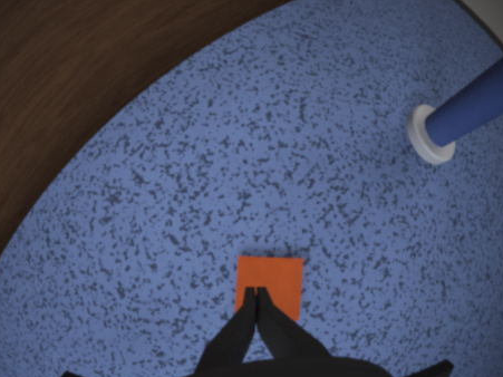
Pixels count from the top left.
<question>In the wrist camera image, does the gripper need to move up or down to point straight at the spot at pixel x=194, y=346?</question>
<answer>Down.</answer>
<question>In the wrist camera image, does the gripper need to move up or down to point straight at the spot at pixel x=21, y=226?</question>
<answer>Up.</answer>
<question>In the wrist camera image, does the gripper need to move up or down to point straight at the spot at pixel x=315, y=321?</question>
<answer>Down.</answer>
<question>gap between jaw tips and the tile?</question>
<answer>Approx. 10.1 centimetres.</answer>
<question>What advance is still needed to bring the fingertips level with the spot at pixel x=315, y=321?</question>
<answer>Approx. 8.6 centimetres.</answer>
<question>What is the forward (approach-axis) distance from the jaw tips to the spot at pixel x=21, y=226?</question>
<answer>Approx. 10.9 centimetres.</answer>
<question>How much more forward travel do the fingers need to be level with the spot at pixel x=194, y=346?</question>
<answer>Approx. 7.9 centimetres.</answer>
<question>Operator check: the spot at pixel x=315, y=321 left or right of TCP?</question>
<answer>Right.</answer>
